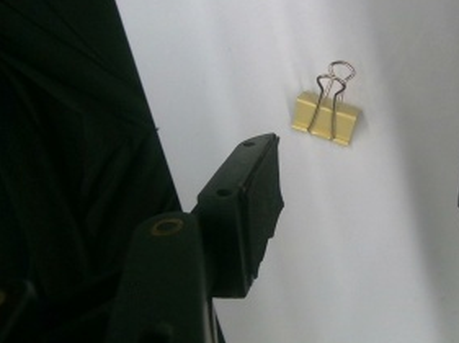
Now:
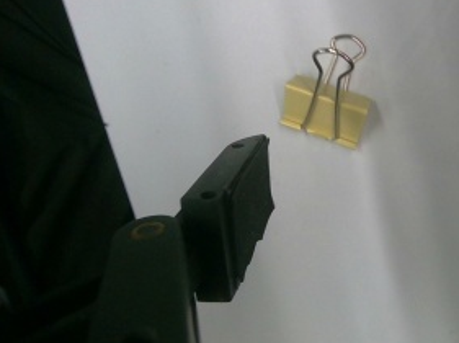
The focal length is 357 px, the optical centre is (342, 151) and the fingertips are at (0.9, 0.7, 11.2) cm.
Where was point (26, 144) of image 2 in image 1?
[86, 145]
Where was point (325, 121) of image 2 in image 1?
[325, 125]
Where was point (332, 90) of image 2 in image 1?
[330, 103]
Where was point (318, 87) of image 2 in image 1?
[320, 100]
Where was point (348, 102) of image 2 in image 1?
[342, 111]
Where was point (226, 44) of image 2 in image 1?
[250, 68]
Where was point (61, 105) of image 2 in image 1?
[113, 114]
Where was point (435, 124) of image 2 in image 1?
[408, 127]
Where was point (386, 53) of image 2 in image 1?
[370, 74]
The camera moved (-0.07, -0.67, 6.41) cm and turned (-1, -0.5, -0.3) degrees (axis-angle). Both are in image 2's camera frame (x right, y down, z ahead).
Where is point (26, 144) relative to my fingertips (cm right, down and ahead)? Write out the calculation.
In image 1: (86, 145)
Lens distortion: small
Corrected for the turn = (86, 145) rotated by (1, 0.5, 0.3) degrees = (91, 137)
Shift in x = 91 - 26 = 65 px
Pixels from centre = 91 - 342 = -251 px
Depth = (focal length · move right - pixels from centre · move ahead) / shift = (357 · (-0.07) - (-251) · 6.41) / 65 = (-24.99 - (-1608.91)) / 65 = 1583.92 / 65 = 24.4 cm
Right of the camera ≈ -21.8 cm
Down from the camera ≈ -0.5 cm
From the fingertips = (right, down, depth) - fingertips = (-21.8, -0.5, 24.4) - (0.9, 0.7, 11.2) = (-22.7, -1.2, 13.2) cm
Would closing now pinch that exact spot? no
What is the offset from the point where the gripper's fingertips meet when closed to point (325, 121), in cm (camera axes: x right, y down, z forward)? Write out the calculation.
In image 1: (325, 125)
Lens distortion: small
Corrected for the turn = (325, 125) rotated by (1, 0.5, 0.3) degrees = (328, 119)
Shift in x = 328 - 325 = 3 px, too small to triangulate
Depth by eye ≈ 17.9 cm
Right of the camera = (x - centre x) · depth / focal length = (325 - 342) · 17.9 / 357 = -0.9 cm
Down from the camera = (y - centre y) · depth / focal length = (121 - 151) · 17.9 / 357 = -1.5 cm
From the fingertips = (right, down, depth) - fingertips = (-0.9, -1.5, 17.9) - (0.9, 0.7, 11.2) = (-1.8, -2.2, 6.7) cm
Would closing now pinch that exact spot? no
